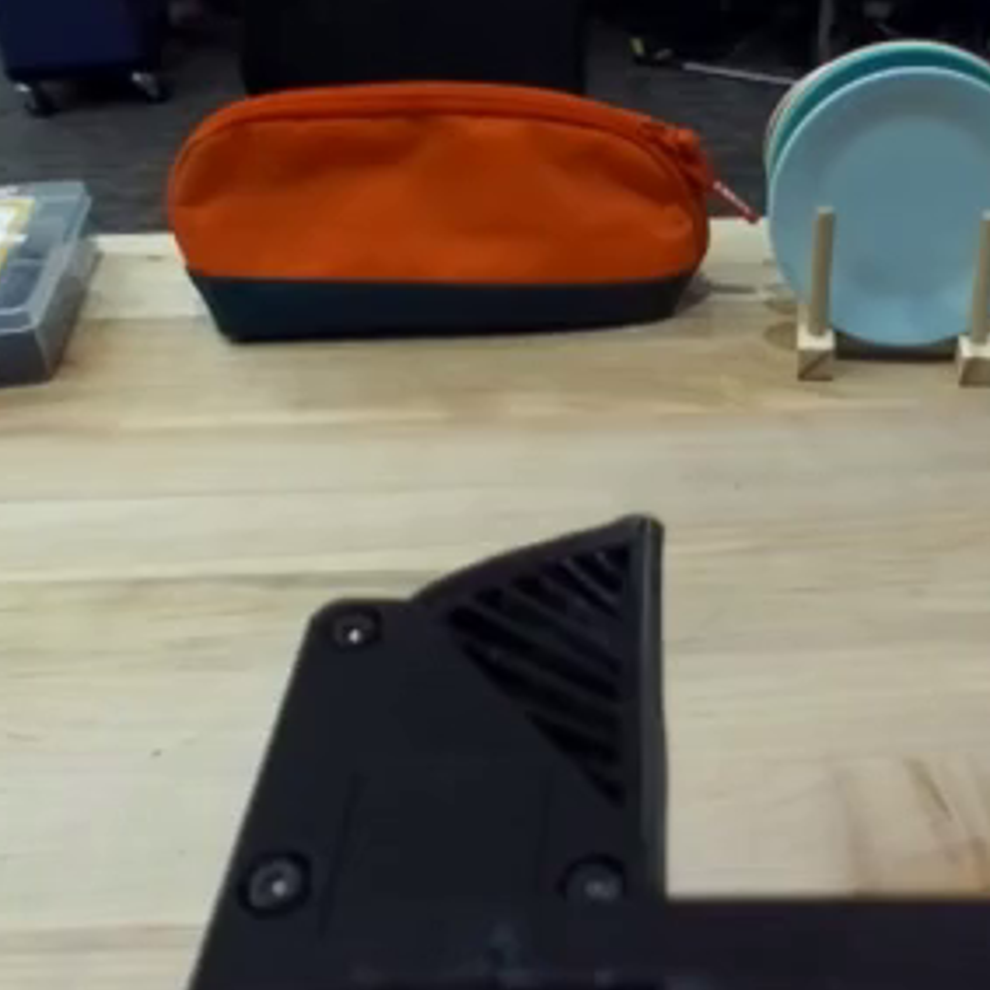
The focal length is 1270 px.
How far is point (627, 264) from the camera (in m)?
0.566
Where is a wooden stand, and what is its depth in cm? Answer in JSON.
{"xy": [977, 355], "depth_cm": 52.7}
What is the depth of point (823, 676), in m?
0.404
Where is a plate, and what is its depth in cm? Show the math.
Pixel: (914, 152)
Opposite edges: (913, 68), (913, 344)
Size in the image = 344 − 68 = 276 px
Physical size ≈ 11.4 cm
Distance from the camera = focal length × physical size ÷ size in the image = 1270 × 11.4 ÷ 276 = 52.5 cm
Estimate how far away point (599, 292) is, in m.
0.569
